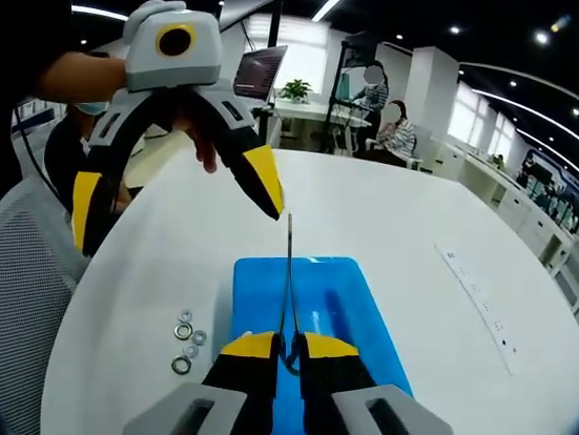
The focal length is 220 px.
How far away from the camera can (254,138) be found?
14.7 cm

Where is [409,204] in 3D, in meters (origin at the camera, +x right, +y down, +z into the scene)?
(0.296, -0.037, 0.493)

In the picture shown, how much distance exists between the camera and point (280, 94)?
290.5 centimetres

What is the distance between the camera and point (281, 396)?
13.8cm

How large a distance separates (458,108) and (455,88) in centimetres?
52.2

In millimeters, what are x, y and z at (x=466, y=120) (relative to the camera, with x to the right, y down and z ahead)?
(3845, -2240, 3378)

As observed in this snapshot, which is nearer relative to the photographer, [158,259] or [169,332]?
[169,332]

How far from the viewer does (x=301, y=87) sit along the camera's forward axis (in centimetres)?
271.6

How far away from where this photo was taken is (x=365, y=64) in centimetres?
141.1

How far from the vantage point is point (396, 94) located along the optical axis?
137.23 inches

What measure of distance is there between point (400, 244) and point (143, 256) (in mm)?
400

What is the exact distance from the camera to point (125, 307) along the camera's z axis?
180 mm

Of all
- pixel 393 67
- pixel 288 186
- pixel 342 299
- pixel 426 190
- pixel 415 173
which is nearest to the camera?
pixel 342 299

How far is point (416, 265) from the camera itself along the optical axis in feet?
1.00

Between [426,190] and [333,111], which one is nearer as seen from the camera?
[426,190]

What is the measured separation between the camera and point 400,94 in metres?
3.49

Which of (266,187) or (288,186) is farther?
(288,186)

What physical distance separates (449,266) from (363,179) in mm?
333

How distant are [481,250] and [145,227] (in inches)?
26.90

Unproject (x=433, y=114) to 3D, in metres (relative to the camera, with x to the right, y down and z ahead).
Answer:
(2.647, -1.985, 3.168)

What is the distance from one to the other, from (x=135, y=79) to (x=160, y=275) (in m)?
0.21

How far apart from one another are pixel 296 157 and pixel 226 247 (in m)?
0.43

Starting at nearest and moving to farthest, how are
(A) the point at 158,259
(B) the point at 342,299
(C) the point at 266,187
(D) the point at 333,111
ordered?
1. (C) the point at 266,187
2. (B) the point at 342,299
3. (A) the point at 158,259
4. (D) the point at 333,111
